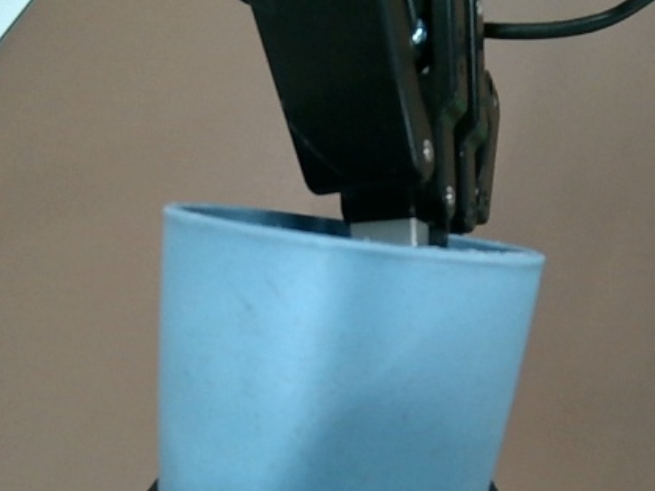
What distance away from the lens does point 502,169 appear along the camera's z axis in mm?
668

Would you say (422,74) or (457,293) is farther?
(422,74)

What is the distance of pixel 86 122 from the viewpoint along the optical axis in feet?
2.22

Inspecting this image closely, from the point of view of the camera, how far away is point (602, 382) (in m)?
0.59

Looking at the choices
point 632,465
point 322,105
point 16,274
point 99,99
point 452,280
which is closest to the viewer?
point 452,280

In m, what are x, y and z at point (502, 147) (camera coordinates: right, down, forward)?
(0.196, -0.108, 0.677)

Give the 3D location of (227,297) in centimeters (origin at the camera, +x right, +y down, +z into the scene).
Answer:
(-1.6, 0.9, 10.1)

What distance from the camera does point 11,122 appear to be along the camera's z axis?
26.62 inches

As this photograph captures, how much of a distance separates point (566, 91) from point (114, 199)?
0.52 m

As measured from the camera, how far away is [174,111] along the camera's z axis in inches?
26.91

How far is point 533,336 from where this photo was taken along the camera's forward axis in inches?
23.98

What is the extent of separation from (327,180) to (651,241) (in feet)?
2.02

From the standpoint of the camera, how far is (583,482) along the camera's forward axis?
0.56m

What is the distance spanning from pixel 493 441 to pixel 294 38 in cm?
9.3

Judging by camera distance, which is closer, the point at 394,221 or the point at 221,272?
the point at 221,272

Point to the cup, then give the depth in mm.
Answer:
[340, 444], 102 mm

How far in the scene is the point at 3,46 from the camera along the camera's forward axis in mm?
706

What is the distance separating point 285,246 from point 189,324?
24 mm
